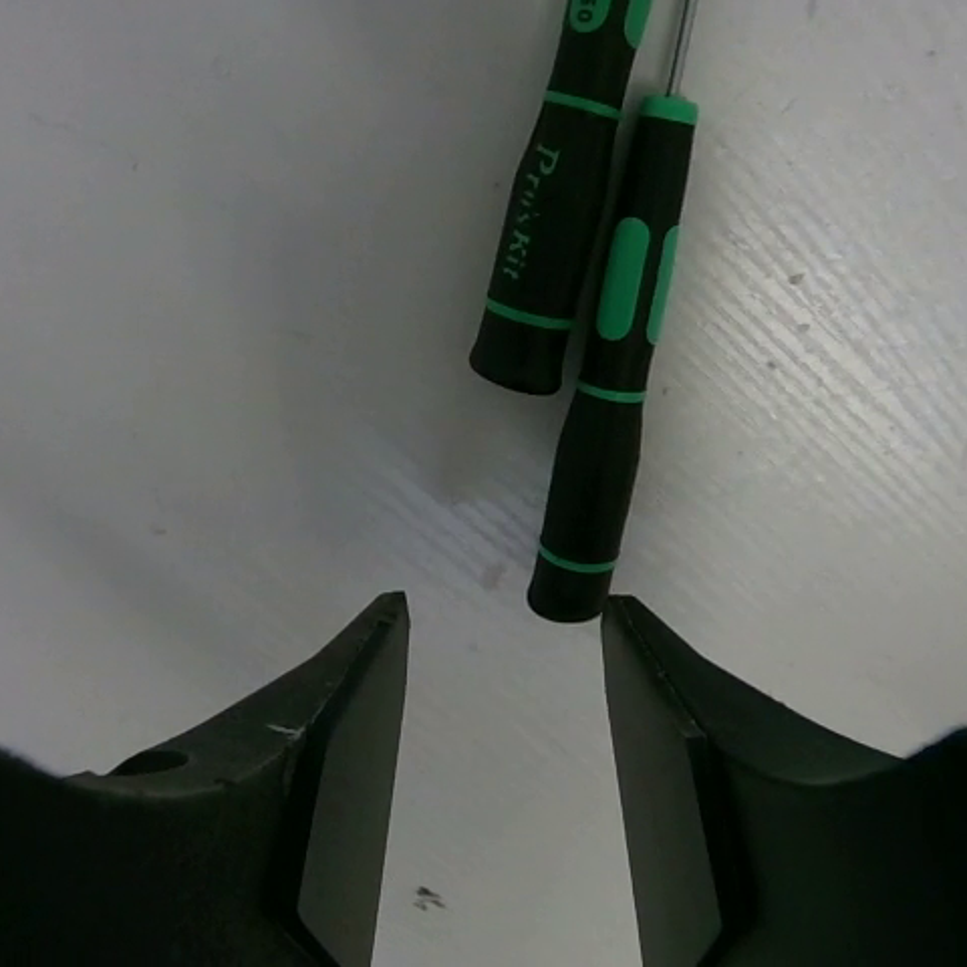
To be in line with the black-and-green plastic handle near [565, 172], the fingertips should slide 1.1 cm to the right.
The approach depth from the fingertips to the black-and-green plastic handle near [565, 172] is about 4.3 cm.
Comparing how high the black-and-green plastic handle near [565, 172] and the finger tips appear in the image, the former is higher.
